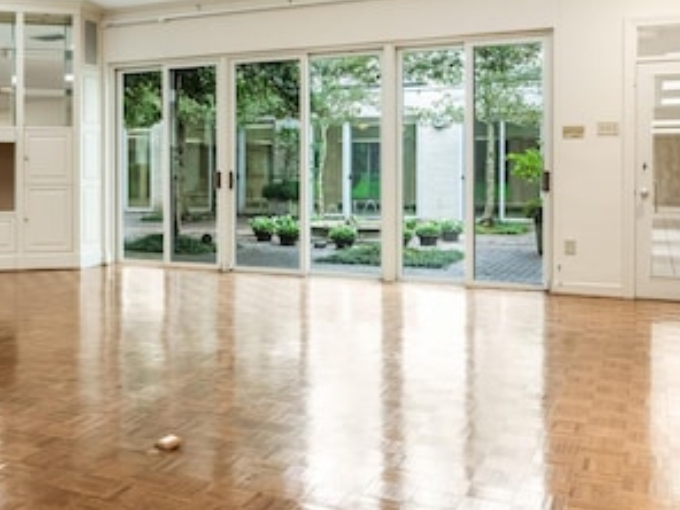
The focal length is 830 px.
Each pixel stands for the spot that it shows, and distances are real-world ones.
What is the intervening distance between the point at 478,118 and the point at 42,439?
5.86m

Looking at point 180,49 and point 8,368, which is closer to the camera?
point 8,368

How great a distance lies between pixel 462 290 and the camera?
26.0ft

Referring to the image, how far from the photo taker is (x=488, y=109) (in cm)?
808

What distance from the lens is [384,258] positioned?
27.8 ft

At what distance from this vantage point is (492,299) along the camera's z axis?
7.39 meters

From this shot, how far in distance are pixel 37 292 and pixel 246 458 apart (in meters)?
4.64

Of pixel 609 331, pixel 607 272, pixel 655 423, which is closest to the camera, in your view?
pixel 655 423

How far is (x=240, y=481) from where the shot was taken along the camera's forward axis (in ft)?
9.49

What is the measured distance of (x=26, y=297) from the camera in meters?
6.84

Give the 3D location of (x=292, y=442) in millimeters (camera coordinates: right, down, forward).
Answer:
(-196, 720, 3332)

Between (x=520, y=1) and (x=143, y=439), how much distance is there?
19.3 ft

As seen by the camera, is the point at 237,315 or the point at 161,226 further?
the point at 161,226

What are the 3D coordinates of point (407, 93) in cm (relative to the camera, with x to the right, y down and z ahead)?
(64, -161, 836)

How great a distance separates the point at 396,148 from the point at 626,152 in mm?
2016

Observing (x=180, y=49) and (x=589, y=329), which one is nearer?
(x=589, y=329)

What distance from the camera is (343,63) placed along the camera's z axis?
854 centimetres

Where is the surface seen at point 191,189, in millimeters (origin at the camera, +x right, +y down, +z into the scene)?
(-1670, -736, 9228)

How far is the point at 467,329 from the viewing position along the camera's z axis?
5.95 meters

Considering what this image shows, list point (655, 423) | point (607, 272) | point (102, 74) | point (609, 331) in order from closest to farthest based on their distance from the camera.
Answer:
point (655, 423) < point (609, 331) < point (607, 272) < point (102, 74)

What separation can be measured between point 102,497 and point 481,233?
19.6 feet

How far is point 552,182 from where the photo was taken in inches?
309

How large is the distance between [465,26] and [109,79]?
408 centimetres
